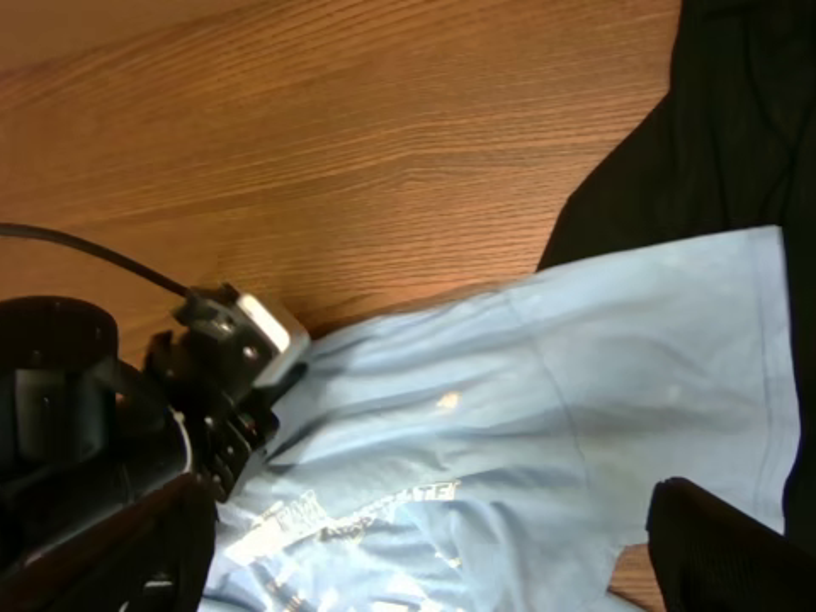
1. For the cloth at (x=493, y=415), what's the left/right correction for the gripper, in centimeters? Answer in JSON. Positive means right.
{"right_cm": 4.3}
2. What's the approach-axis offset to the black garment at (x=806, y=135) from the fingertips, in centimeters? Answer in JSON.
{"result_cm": 28.6}
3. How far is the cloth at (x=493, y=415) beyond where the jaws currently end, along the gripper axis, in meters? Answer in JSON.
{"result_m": 0.252}
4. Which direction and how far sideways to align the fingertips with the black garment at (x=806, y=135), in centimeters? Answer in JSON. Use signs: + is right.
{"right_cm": 23.5}
